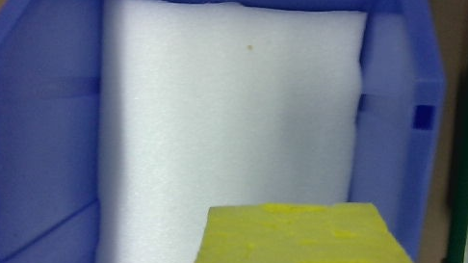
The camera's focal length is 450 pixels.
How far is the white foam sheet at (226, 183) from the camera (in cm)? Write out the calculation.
Physical size ≈ 17.0 cm
Endpoints: (98, 176), (346, 190)
Size in the image = √((346 − 98)² + (190 − 176)²) = 248 px
Depth = focal length × physical size ÷ size in the image = 450 × 17.0 ÷ 248 = 30.8 cm
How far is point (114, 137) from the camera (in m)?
0.30
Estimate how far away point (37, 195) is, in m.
0.24
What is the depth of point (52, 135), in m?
0.25
